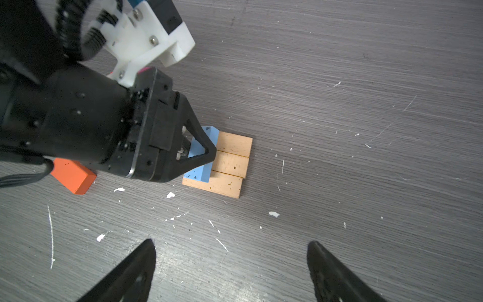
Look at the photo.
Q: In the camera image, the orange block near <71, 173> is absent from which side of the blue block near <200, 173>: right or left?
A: right
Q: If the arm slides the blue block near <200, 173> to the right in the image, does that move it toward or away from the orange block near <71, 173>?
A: away from
